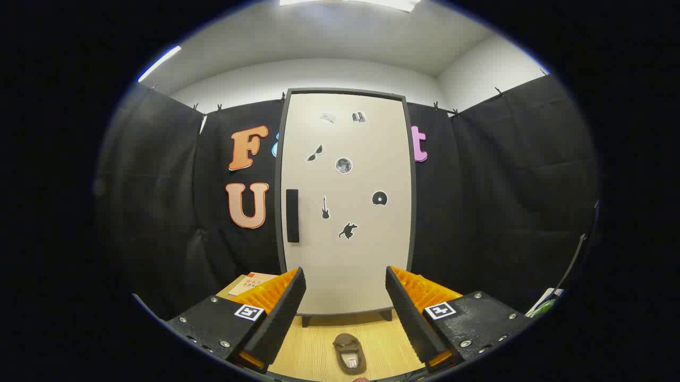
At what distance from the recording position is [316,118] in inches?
16.47

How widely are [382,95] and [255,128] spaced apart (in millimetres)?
903

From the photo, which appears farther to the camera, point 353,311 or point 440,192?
point 440,192

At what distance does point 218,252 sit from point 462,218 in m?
1.638

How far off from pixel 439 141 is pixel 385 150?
886 millimetres

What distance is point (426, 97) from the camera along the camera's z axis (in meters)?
1.129

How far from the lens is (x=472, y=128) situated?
2.493ft

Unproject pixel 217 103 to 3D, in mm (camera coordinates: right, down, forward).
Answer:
(-1126, -956, 987)

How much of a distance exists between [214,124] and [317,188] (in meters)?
1.258

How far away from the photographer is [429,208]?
3.418 feet

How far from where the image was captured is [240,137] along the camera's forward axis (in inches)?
37.93

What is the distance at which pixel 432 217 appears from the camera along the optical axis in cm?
104.1

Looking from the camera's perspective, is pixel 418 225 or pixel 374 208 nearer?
pixel 374 208

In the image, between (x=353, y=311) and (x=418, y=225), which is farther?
(x=418, y=225)

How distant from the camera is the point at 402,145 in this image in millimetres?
453

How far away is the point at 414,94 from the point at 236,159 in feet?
4.897

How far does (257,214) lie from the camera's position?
96.9 cm

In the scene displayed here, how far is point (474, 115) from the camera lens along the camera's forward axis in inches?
28.08

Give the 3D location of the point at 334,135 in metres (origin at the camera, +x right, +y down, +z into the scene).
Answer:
(-0.026, -0.186, 0.425)

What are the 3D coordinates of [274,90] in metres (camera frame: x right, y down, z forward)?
(-0.555, -0.973, 1.042)

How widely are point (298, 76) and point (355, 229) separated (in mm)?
1458
